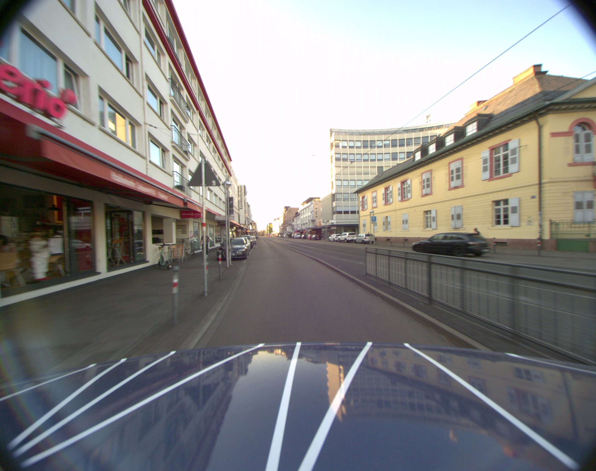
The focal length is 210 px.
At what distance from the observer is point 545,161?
13168 millimetres

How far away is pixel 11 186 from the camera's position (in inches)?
177

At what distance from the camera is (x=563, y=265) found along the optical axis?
8932 millimetres

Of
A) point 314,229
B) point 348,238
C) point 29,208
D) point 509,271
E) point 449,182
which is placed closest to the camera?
point 509,271

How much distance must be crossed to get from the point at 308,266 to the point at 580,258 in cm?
1361

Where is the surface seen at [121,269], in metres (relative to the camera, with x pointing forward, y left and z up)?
(7.99, 6.79, -1.21)

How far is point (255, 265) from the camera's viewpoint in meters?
11.8

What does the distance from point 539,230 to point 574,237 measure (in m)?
1.78

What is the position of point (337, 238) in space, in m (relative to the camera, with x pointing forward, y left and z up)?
(39.56, -7.23, -0.09)

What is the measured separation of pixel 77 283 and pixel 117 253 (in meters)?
4.71

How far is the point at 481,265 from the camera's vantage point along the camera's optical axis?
9099mm

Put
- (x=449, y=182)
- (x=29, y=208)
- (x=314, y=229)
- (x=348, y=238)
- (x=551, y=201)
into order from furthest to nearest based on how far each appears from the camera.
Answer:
(x=314, y=229), (x=348, y=238), (x=449, y=182), (x=551, y=201), (x=29, y=208)

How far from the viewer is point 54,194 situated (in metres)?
5.46

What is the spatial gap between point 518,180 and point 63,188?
2352cm

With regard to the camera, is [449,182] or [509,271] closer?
[509,271]

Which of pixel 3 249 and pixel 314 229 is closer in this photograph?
pixel 3 249

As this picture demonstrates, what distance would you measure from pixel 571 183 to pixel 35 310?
2485 centimetres

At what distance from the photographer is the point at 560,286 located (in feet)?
18.0

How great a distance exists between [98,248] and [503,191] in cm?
2365

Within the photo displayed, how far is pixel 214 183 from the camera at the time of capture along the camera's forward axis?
5.28 meters

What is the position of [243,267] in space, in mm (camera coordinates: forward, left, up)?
(11170, 2992, -1557)

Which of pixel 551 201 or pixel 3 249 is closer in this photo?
pixel 3 249

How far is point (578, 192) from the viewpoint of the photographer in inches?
508
